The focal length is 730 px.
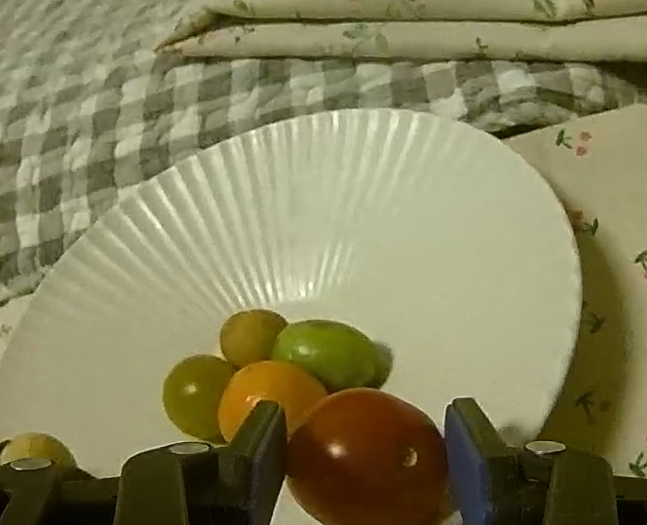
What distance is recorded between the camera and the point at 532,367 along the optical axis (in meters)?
0.19

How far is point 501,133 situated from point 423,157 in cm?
3.6

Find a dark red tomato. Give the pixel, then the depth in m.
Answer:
(369,463), 0.131 m

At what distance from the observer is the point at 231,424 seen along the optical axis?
8.46 inches

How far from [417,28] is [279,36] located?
66 millimetres

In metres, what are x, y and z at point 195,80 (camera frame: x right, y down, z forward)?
(-0.064, -0.090, 0.352)

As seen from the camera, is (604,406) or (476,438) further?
(604,406)

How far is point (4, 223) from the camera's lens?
0.35 meters

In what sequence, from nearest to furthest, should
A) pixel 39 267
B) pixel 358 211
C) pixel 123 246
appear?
pixel 358 211 < pixel 123 246 < pixel 39 267

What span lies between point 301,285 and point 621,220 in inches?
4.83

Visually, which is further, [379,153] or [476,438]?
[379,153]

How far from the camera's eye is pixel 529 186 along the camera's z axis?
0.23 meters

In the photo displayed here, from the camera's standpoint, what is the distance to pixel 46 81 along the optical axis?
40.5cm

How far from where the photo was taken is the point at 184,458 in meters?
0.10

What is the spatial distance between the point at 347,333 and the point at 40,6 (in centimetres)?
52.0

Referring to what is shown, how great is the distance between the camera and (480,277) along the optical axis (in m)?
0.23

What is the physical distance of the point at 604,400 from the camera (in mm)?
206

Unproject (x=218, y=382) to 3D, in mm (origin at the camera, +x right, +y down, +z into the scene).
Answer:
(-34, 39, 235)
